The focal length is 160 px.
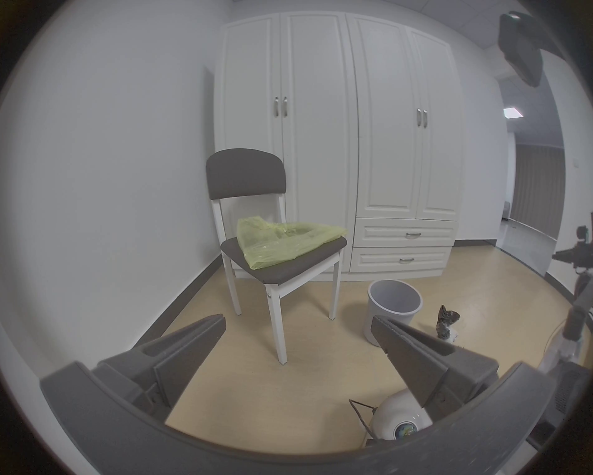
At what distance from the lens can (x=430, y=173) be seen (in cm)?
74.9

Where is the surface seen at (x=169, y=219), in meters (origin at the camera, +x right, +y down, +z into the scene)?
(-0.697, -0.098, 0.747)

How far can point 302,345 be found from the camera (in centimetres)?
62.4

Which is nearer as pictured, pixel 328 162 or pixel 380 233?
pixel 328 162

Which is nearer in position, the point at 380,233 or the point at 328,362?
the point at 328,362

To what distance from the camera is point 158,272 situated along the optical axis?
2.156 feet

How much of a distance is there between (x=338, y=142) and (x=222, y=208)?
0.76m

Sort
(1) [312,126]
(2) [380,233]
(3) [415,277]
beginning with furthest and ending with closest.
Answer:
(3) [415,277] > (2) [380,233] > (1) [312,126]

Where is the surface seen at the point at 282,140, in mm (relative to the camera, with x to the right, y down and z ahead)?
(-73, -506, 770)

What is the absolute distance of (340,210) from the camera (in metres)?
0.88

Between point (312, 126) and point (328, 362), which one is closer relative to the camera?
point (328, 362)

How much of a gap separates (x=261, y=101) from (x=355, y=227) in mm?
873

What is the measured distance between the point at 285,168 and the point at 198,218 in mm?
690

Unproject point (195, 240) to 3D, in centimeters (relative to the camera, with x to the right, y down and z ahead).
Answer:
(-67.9, 2.1, 97.5)

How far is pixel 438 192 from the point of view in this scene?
780 mm

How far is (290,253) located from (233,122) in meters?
0.81

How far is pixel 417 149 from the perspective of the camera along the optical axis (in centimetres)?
71.1

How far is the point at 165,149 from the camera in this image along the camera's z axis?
0.65 m

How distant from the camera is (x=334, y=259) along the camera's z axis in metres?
0.61

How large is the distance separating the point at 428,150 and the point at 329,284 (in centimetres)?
103.9

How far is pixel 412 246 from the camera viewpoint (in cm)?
91.6

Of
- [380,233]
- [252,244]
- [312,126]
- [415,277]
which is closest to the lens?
[252,244]

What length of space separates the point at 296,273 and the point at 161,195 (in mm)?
809
